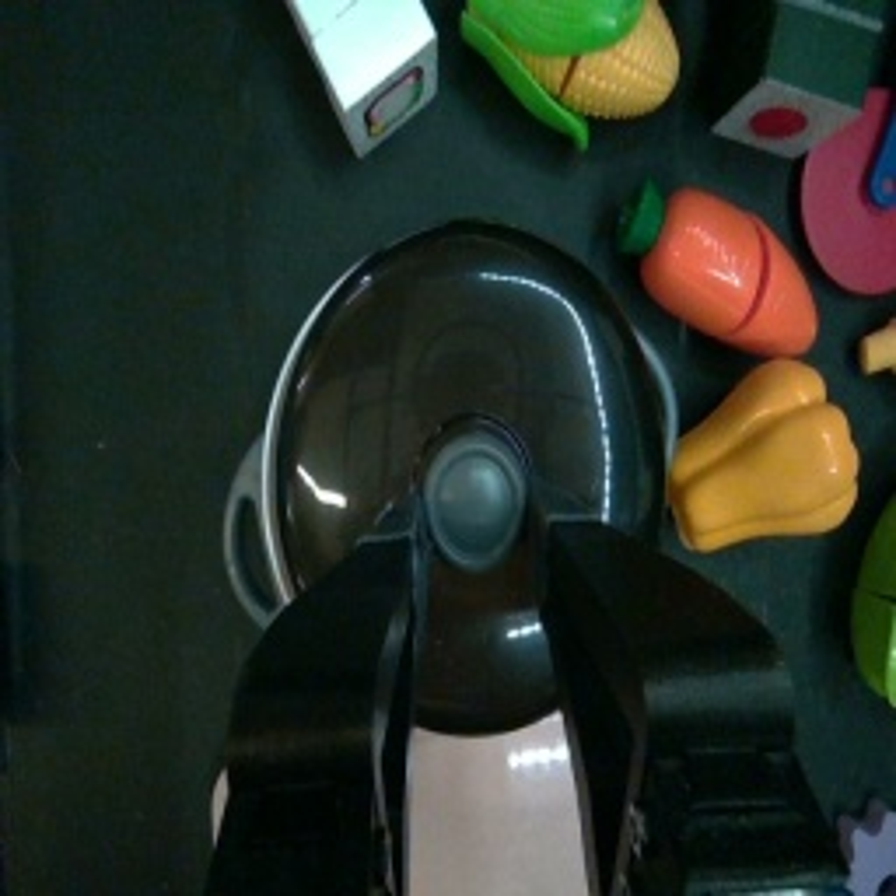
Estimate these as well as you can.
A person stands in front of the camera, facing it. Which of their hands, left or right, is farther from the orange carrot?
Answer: Right.
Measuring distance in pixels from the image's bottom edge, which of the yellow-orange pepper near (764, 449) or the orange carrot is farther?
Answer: The orange carrot.
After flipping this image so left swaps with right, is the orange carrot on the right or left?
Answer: Left.
